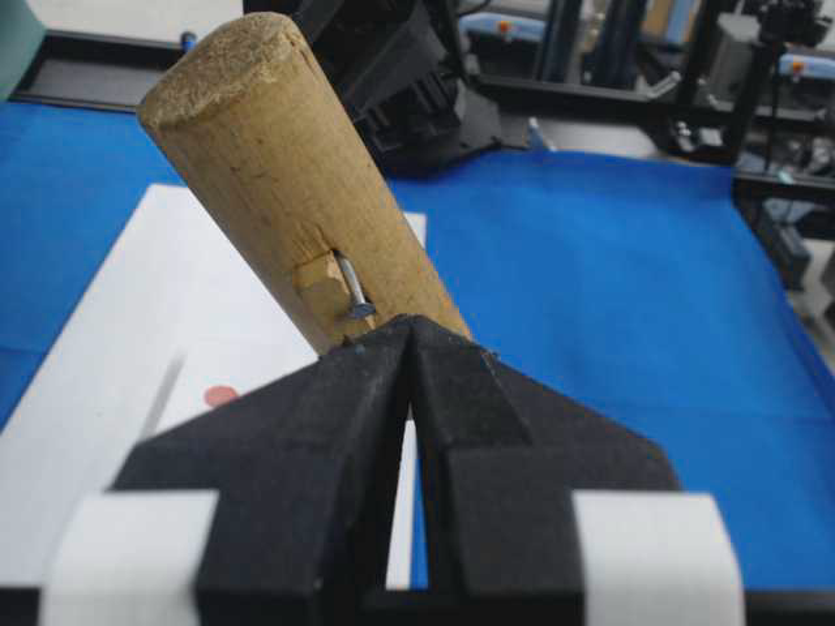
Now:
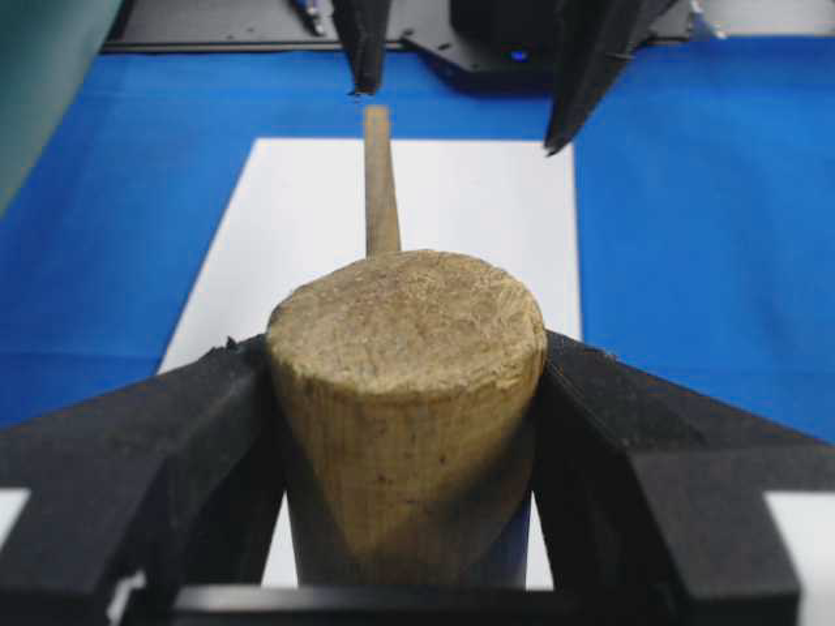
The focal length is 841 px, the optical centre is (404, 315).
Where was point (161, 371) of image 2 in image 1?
[46, 362]
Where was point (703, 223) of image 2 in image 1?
[527, 287]
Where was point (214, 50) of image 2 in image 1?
[117, 110]
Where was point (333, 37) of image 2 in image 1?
hidden
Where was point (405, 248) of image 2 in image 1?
hidden
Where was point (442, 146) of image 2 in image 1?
hidden
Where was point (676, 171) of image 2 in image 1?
[509, 247]
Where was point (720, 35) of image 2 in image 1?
[552, 149]
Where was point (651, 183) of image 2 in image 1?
[488, 253]
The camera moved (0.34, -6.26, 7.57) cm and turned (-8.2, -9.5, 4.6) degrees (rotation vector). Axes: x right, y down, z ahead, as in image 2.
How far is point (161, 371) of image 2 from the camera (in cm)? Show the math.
Match in image 1: (46, 362)
Lens distortion: small
Without the rotation = (46, 362) rotated by (8.2, 9.5, -4.6) degrees = (201, 264)
Parallax in y = 264 - 371 = -107 px
Pixels from centre = 264 - 315 = -51 px
Depth = (focal length × move down - pixels from centre × move ahead) / parallax = (841 × (-6.26) - (-51) × 7.57) / (-107) = (-5264.66 - (-386.07)) / (-107) = -4878.59 / (-107) = 45.6 cm
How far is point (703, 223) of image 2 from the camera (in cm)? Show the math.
Match in image 1: (527, 287)
Lens distortion: small
Without the rotation = (527, 287) rotated by (8.2, 9.5, -4.6) degrees = (670, 145)
Parallax in y = 145 - 223 = -78 px
Pixels from centre = 145 - 315 = -170 px
Depth = (focal length × move down - pixels from centre × move ahead) / parallax = (841 × (-6.26) - (-170) × 7.57) / (-78) = (-5264.66 - (-1286.9)) / (-78) = -3977.76 / (-78) = 51.0 cm
